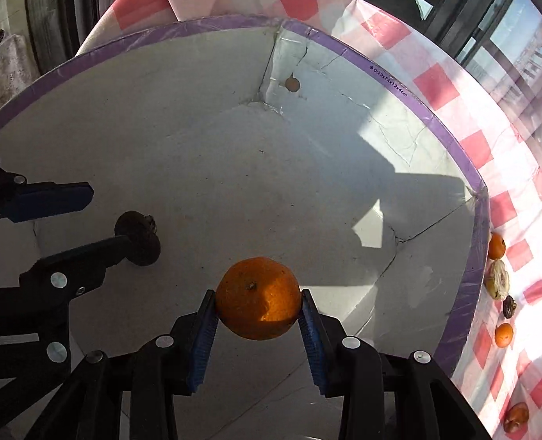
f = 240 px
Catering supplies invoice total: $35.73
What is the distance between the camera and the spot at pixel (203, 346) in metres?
0.080 m.
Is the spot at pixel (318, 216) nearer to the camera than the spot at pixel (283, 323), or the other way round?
The spot at pixel (283, 323).
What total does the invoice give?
The invoice total is $35.73.
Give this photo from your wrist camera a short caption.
Gripper holding fruit over container
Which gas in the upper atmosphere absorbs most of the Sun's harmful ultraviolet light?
Ozone absorbs most of the Sun's harmful ultraviolet light.
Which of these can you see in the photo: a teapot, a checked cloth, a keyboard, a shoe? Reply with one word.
Cloth
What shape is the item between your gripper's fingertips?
It is round, like a slightly flattened ball.
